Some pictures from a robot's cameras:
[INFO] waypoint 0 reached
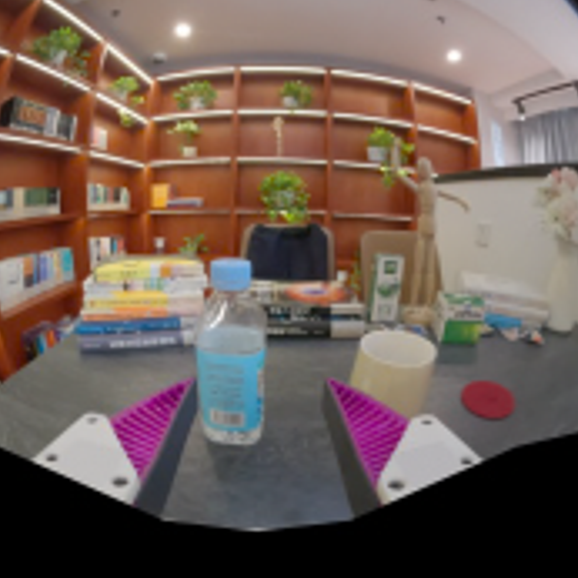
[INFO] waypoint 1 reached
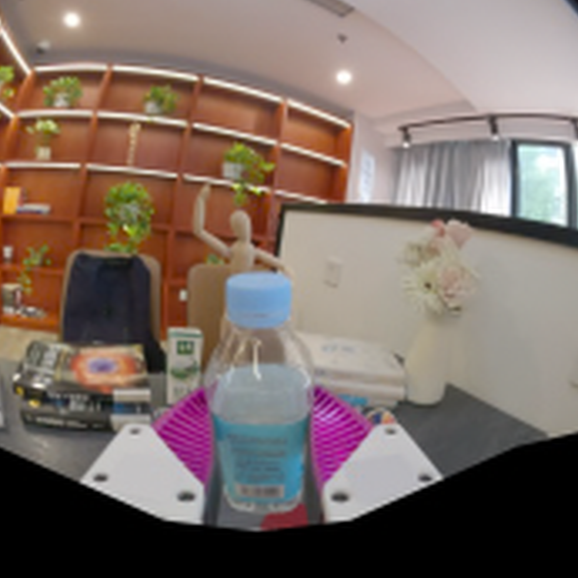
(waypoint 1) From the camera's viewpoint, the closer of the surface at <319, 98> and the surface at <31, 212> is the surface at <31, 212>.
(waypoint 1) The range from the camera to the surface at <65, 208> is one hundred seventy-seven centimetres.
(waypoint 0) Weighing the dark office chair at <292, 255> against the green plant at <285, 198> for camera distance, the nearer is the dark office chair.
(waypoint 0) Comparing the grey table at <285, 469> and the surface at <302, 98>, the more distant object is the surface at <302, 98>.
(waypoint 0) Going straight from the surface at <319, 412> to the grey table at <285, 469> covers ten centimetres.
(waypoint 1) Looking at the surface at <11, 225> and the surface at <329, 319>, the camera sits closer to the surface at <329, 319>.
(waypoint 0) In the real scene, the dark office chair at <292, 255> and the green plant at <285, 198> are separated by one hundred thirty-one centimetres, point to point.
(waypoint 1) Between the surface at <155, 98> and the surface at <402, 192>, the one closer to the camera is the surface at <155, 98>.
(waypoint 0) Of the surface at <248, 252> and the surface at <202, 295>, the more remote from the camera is the surface at <248, 252>.
